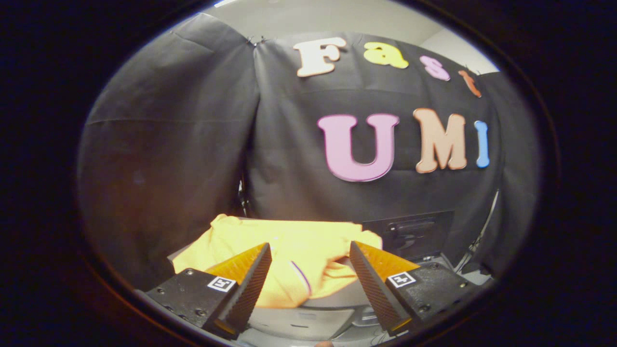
Prompt: Depth of pixel 242,188 minus depth of pixel 227,130?
Response: Pixel 242,188 is 21.0cm farther back.

Prompt: Depth of pixel 251,154 minus depth of pixel 371,118?
Response: Pixel 251,154 is 13.0cm farther back.

Prompt: Measure the straight-line distance from pixel 330,111 to pixel 227,130.
Response: The distance is about 43.9cm.

Prompt: What's the depth to pixel 330,111?
Response: Approximately 62.1cm.

Prompt: Where along the depth axis is pixel 397,129, counting from the camera?
Response: Its depth is about 57.5cm.

Prompt: I'm wondering how far pixel 251,154 is from pixel 339,119.
Response: 44.3cm

Prompt: I'd like the distance from the camera to pixel 339,119.
Response: That's 61.7cm.

